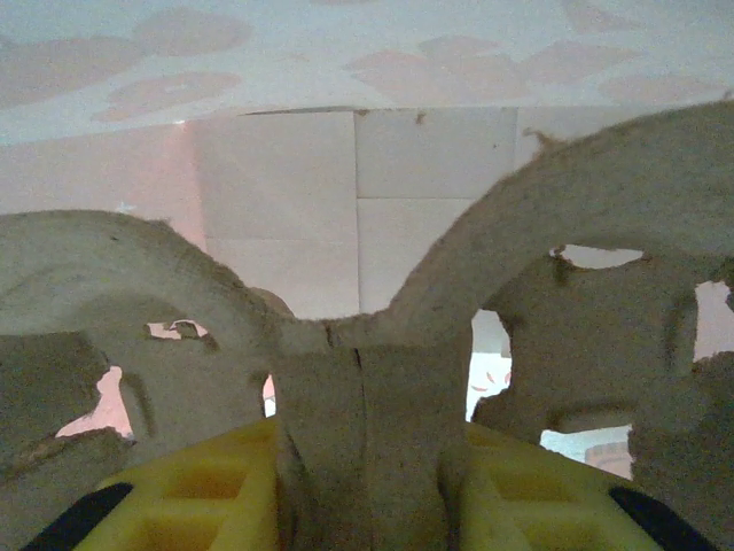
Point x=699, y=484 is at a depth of 9.3 centimeters.
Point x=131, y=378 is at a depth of 10.3 centimeters.
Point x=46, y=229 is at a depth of 6.3 centimeters.
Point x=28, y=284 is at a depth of 6.9 centimeters.
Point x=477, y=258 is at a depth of 6.0 centimeters.
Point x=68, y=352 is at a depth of 10.1 centimeters.
